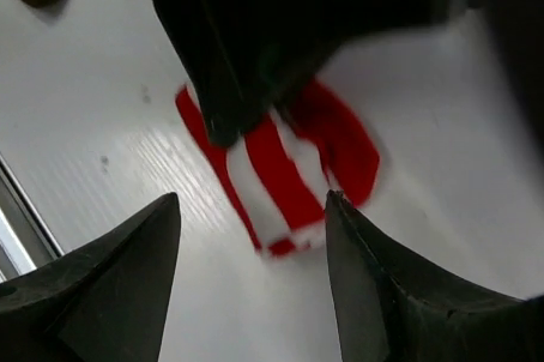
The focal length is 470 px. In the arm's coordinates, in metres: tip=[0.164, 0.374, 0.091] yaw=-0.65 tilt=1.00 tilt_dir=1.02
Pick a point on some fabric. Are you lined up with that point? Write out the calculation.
Fabric: at (279, 169)
Spot straight below the gripper: (270, 206)
Offset right in the image ≈ 0.004 m
Offset up in the image ≈ 0.014 m
Image right, in the arm's axes = (cos(yaw), sin(yaw)) = (cos(-0.65), sin(-0.65)) = (0.796, -0.605)
Image up, in the arm's axes = (-sin(yaw), cos(yaw)) = (0.605, 0.796)
Move = offset right × image right + offset up × image up = 0.004 × (0.796, -0.605) + 0.014 × (0.605, 0.796) = (0.012, 0.009) m
Goal = tip + move = (0.164, 0.374) + (0.012, 0.009) = (0.176, 0.383) m
Distance to move = √(0.012² + 0.009²) = 0.015 m
Lined up (within 0.02 m)? 0.015 < 0.02, so yes
